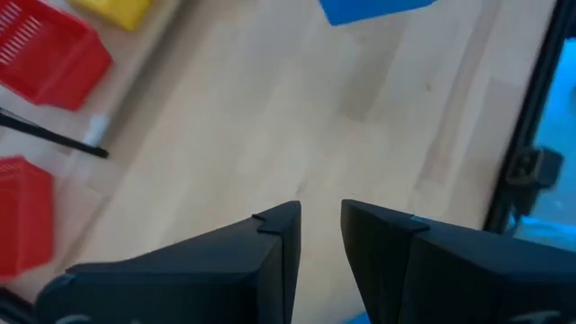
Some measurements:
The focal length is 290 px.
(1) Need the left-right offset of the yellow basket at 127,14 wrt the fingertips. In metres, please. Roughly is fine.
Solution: left: 0.24
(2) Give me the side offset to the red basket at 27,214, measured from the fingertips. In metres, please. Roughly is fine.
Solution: left: 0.35
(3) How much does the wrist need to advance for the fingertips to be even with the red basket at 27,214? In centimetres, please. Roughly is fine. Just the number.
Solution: 23
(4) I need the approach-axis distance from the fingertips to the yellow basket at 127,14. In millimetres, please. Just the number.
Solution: 346
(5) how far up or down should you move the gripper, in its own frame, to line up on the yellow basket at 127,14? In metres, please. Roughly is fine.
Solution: up: 0.11
